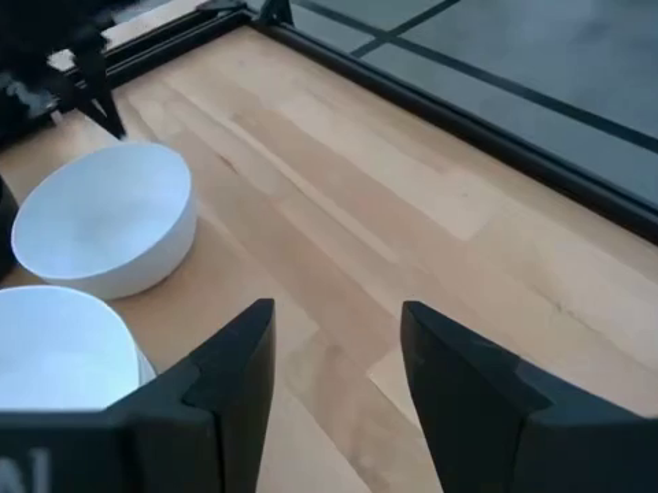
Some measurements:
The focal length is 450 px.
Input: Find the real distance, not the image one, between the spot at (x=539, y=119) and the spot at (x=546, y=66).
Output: 0.380 metres.
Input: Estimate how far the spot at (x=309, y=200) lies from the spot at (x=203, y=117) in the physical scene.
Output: 0.207 metres.
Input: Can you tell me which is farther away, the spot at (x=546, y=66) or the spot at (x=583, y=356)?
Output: The spot at (x=546, y=66).
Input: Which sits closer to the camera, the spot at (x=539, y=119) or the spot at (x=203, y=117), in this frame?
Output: The spot at (x=203, y=117).
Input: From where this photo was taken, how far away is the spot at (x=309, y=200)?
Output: 0.431 metres.
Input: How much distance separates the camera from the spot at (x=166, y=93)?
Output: 0.582 metres.
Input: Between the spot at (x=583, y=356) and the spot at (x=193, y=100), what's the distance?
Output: 0.504 metres.
